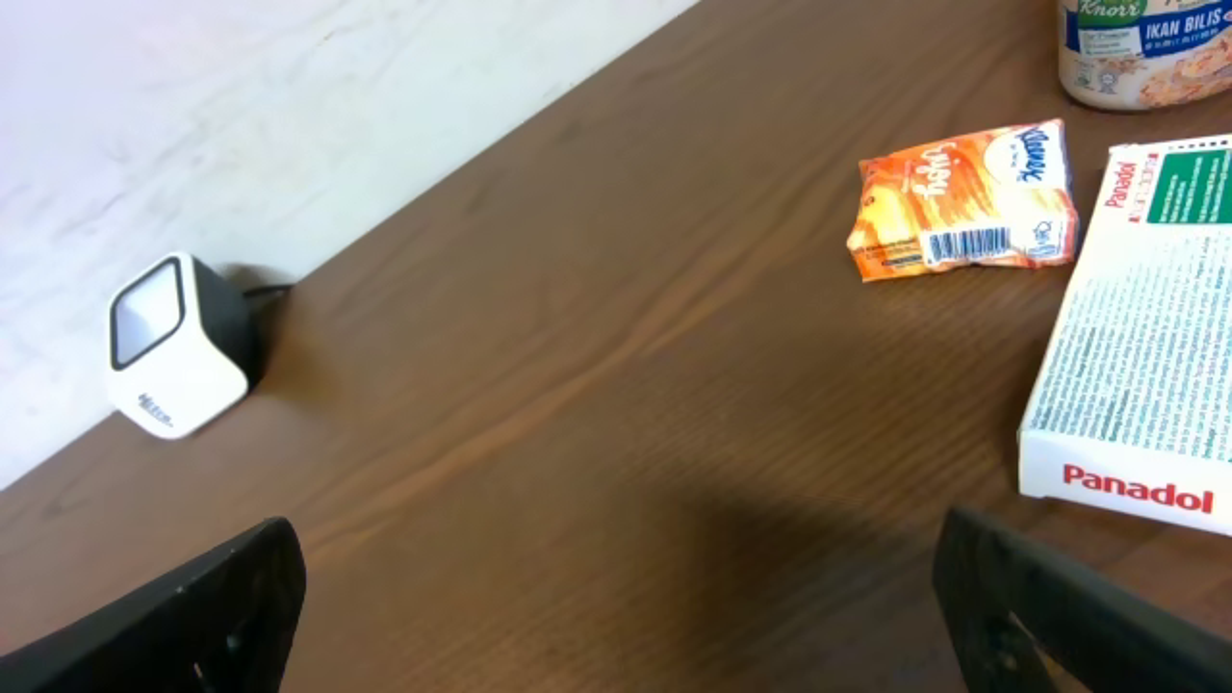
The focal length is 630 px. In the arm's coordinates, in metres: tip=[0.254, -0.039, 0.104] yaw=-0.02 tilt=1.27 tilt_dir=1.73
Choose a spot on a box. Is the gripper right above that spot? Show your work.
Box: pixel (1136, 347)
Where the gripper would land: below the picture
Gap right in the picture ≈ 0.112 m
Gap up in the picture ≈ 0.078 m
Picture right, in the arm's axes = (cos(yaw), sin(yaw)) = (cos(-0.02), sin(-0.02)) = (1.000, -0.020)
Picture up, in the arm's axes = (-sin(yaw), cos(yaw)) = (0.020, 1.000)
Move = gap right × picture right + gap up × picture up = 0.112 × (1.000, -0.020) + 0.078 × (0.020, 1.000) = (0.114, 0.076) m
Goal = tip + move = (0.254, -0.039) + (0.114, 0.076) = (0.368, 0.037) m
Length of the move = √(0.114² + 0.076²) = 0.137 m
Lined up (within 0.02 m)? 0.137 ≥ 0.02, so no
